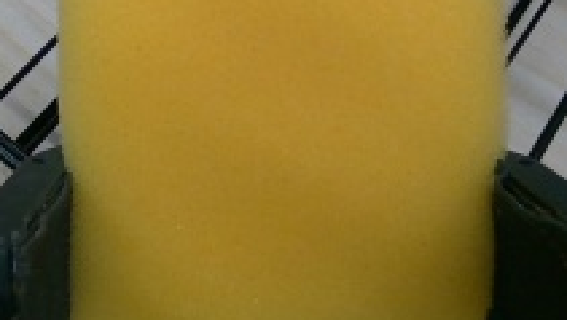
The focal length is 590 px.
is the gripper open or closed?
it's open around the yellow block, with a finger on each side of it.
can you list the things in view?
there's a yellow foam-like block, two dark gripper fingers, some black bars and a pale surface.
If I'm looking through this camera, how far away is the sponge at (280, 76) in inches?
3.5
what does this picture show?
a close-up of a yellow, spongy-looking block between two dark gripper fingers, with thin black bars and a pale surface behind it.
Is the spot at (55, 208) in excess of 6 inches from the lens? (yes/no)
No
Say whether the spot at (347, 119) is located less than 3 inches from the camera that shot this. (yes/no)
No
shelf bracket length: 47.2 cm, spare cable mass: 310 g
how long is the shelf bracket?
47.2 cm
